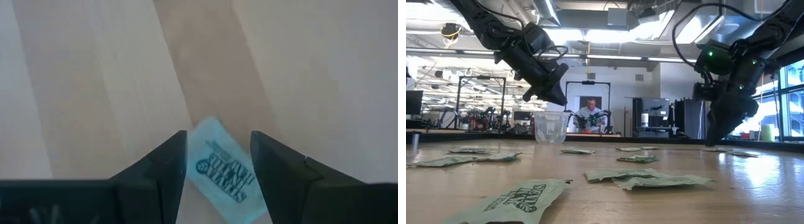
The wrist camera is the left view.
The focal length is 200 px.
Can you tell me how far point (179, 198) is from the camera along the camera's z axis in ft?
0.295

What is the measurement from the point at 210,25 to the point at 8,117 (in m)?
0.145

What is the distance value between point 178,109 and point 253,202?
0.227 ft

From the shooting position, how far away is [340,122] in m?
0.117

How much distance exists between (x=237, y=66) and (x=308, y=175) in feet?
0.260

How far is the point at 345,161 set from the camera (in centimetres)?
11.5

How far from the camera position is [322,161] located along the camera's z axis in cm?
11.6

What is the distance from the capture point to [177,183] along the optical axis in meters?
0.085

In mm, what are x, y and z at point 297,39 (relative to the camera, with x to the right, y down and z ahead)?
(62, -45, 125)

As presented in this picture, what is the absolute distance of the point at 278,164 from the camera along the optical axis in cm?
7.6

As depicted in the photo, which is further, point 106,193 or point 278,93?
point 278,93

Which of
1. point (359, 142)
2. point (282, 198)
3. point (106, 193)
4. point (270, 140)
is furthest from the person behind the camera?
point (359, 142)

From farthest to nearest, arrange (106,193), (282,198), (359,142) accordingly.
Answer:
(359,142) → (282,198) → (106,193)

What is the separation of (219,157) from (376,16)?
130mm

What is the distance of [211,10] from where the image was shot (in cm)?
13.1

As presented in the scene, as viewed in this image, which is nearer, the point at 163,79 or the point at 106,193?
the point at 106,193

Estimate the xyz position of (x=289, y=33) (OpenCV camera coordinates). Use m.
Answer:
(0.057, -0.049, 0.125)

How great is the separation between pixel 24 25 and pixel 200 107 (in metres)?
0.135

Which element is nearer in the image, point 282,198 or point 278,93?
point 282,198

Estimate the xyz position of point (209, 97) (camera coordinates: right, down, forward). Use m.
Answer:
(0.006, -0.008, 0.124)

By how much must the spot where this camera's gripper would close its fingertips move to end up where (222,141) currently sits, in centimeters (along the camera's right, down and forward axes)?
(0.3, -0.1, 1.0)

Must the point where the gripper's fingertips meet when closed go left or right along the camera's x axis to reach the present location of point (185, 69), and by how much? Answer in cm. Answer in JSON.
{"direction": "left", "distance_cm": 1.9}

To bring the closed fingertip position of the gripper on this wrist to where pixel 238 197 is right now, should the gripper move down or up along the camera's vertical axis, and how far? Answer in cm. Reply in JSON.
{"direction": "down", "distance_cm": 3.0}

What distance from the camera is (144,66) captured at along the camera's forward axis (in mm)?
129

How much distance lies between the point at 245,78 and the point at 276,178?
0.215 ft

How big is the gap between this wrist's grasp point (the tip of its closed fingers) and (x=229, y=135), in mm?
14

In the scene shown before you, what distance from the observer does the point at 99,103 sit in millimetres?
128
